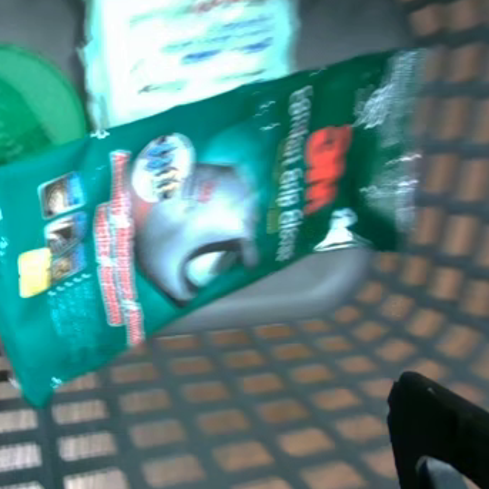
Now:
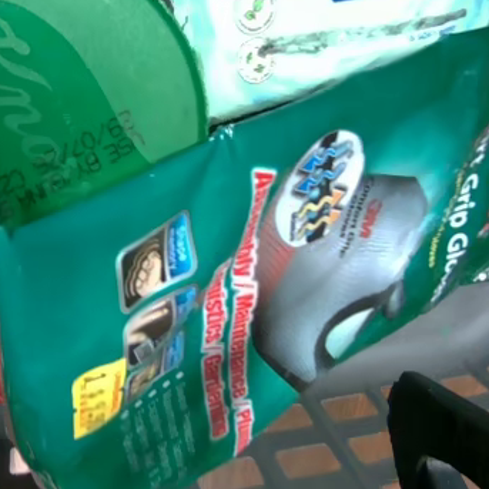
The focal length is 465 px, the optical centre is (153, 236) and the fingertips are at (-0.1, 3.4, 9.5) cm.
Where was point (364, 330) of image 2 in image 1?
[225, 272]
